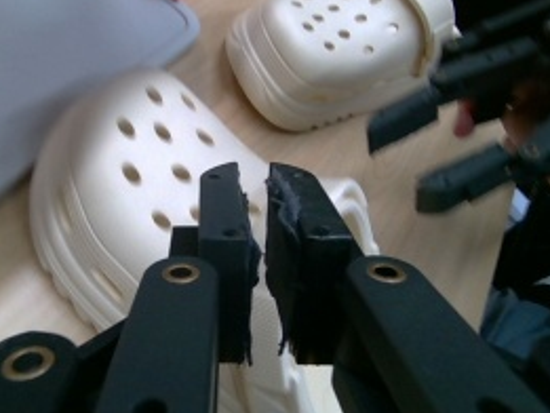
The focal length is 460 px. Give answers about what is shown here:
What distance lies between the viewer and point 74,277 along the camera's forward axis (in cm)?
19.7

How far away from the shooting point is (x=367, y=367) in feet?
0.240

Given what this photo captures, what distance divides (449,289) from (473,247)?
59mm

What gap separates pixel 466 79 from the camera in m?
0.237

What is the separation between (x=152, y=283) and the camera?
6.5cm

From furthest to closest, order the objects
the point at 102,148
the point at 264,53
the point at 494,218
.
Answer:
the point at 494,218, the point at 264,53, the point at 102,148

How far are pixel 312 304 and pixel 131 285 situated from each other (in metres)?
0.125

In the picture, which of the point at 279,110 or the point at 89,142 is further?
the point at 279,110

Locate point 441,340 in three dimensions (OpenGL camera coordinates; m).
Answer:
(0.020, -0.017, -0.060)

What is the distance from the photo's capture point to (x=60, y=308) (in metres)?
0.206

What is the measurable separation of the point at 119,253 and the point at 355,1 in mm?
261

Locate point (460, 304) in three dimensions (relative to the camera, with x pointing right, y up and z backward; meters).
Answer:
(0.136, -0.073, -0.364)

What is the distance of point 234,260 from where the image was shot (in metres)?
0.074

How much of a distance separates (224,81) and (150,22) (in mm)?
67

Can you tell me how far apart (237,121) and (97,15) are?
11.7cm

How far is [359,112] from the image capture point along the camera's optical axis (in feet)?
1.303

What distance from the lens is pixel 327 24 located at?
0.318m

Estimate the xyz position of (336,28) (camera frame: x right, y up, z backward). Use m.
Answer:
(0.041, 0.122, -0.320)

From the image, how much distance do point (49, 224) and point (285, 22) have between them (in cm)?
19.7

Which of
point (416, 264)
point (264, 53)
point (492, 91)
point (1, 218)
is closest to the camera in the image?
point (1, 218)

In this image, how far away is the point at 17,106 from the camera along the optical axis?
22.8cm

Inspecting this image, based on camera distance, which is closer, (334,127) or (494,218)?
(334,127)

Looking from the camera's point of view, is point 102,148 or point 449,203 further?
point 449,203
